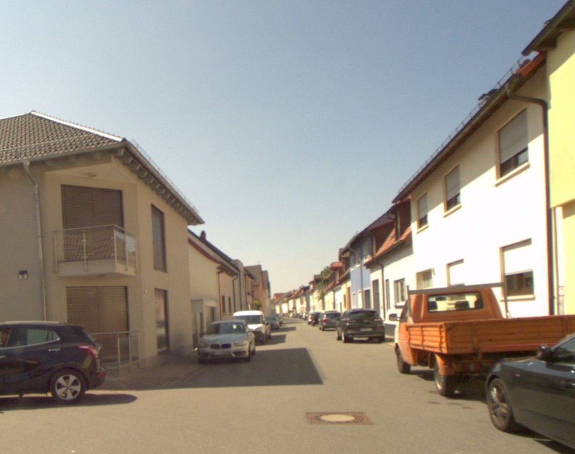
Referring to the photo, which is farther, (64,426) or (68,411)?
(68,411)

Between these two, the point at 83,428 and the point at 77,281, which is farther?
the point at 77,281

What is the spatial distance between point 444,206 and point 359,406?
1209 cm

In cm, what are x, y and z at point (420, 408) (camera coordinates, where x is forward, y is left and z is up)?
(843, -211, -300)

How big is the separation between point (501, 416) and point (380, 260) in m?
23.8

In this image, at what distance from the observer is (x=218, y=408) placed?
26.7ft

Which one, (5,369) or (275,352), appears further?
(275,352)

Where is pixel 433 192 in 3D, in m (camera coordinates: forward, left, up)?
(20.69, -5.00, 1.08)

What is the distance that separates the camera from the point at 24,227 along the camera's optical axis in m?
12.0

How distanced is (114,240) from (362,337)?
14.6m

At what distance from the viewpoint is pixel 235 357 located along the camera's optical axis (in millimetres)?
15183

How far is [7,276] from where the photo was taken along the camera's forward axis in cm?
1175

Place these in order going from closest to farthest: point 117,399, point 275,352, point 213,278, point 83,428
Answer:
point 83,428, point 117,399, point 275,352, point 213,278

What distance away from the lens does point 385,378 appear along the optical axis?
486 inches

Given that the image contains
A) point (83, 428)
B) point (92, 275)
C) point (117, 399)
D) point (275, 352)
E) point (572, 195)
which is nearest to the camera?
point (83, 428)

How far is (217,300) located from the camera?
29438mm

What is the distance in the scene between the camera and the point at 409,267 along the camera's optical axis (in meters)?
24.4

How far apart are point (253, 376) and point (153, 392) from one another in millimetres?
3345

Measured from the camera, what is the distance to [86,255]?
40.8 ft

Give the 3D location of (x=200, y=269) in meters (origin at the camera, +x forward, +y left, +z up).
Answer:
(29.70, 5.38, -2.49)

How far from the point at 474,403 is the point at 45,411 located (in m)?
7.76

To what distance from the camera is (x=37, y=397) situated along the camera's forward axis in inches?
302

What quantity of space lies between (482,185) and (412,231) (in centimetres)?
785
